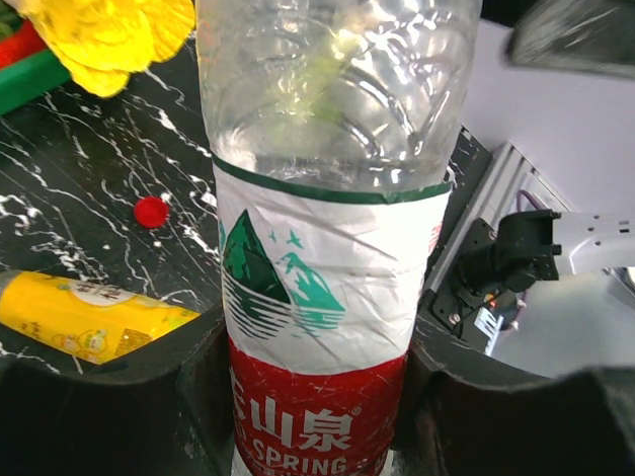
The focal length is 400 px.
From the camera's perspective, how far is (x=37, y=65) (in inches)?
14.60

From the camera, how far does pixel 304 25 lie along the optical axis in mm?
64

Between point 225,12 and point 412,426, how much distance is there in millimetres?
87

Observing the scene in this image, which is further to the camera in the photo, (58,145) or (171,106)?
(171,106)

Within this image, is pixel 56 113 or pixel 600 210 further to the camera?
pixel 600 210

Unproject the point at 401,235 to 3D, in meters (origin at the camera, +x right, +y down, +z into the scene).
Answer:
(0.015, 0.000, 0.071)

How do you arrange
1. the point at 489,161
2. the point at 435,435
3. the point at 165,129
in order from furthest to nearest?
the point at 489,161
the point at 165,129
the point at 435,435

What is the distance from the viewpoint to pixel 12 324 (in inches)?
12.45

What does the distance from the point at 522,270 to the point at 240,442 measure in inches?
17.88

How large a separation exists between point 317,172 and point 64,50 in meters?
0.39

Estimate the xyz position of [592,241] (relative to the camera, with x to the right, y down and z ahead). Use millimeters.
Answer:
(302, 4, 429)

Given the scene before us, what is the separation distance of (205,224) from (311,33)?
407mm

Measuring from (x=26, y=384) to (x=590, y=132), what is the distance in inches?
32.20

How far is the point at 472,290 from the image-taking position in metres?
0.57

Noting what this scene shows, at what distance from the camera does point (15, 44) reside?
1.251 feet

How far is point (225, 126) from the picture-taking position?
0.07 metres

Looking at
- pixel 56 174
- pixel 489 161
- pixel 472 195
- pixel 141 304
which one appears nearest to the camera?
pixel 141 304

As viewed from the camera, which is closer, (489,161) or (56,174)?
(56,174)

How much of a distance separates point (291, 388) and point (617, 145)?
792 mm

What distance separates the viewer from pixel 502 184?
0.71 m

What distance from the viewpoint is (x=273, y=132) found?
6.8cm

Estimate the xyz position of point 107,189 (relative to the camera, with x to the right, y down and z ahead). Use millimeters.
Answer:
(-223, -51, 418)

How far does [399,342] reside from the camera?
8.2cm
